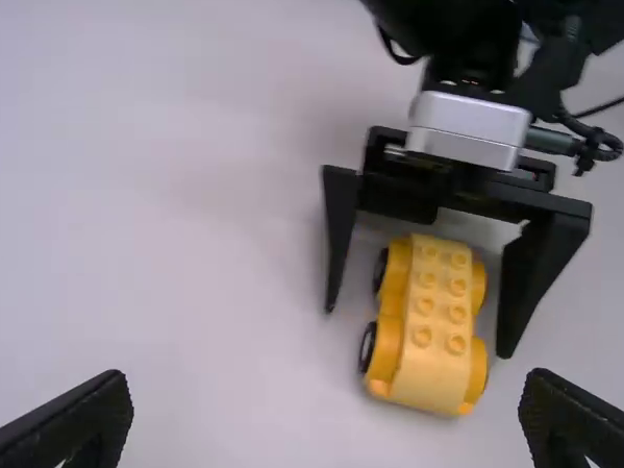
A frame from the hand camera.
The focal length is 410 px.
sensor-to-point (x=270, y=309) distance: 9.1 inches
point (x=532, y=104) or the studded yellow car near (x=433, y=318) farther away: The studded yellow car near (x=433, y=318)
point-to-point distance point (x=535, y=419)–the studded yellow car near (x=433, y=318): 4.2 inches
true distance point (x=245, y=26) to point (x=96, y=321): 12.2 inches
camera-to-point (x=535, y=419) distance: 3.5 inches
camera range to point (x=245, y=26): 15.7 inches
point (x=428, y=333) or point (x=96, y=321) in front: Point (x=428, y=333)
